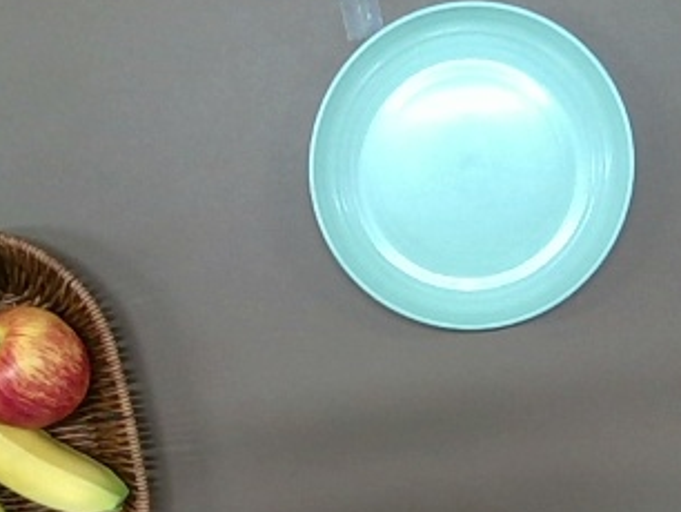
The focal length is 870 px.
> If the plate seen at <470, 139> gets towed away from the middle of the image, which side goes first, right or left?
right
> Which way should I slide the crop box to centre the plate seen at <470, 139>, right or left?
right
